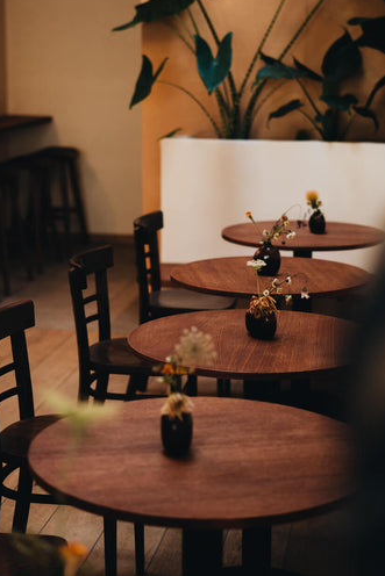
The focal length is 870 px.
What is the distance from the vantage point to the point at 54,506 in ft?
10.7

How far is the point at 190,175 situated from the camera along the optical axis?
5537mm

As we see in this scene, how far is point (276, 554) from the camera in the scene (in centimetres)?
294

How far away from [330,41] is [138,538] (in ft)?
11.9

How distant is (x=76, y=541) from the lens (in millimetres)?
2936

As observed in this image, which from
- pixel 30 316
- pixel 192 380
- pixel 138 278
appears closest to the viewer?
pixel 30 316

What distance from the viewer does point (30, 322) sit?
267 centimetres

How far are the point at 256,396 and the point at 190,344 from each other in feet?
4.43

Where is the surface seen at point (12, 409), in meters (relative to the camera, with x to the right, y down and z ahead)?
(-0.87, 0.59, 4.22)

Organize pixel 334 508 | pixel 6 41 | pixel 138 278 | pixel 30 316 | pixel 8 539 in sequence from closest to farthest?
pixel 334 508, pixel 8 539, pixel 30 316, pixel 138 278, pixel 6 41

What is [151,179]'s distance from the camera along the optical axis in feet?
19.1

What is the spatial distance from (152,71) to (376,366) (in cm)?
530

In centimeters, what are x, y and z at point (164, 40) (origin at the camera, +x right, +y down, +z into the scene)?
(-18, -160, 562)

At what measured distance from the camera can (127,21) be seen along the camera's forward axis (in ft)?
26.0

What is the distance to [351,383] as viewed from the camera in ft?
1.49

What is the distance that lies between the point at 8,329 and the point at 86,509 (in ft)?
3.43

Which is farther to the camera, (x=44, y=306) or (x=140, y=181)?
(x=140, y=181)

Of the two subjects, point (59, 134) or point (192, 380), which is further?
point (59, 134)

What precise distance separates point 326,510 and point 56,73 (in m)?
7.12

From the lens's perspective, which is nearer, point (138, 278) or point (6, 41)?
point (138, 278)

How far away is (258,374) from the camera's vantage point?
2.35 metres

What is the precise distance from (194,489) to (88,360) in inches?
71.9

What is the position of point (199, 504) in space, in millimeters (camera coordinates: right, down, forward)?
(13, 399, 1608)
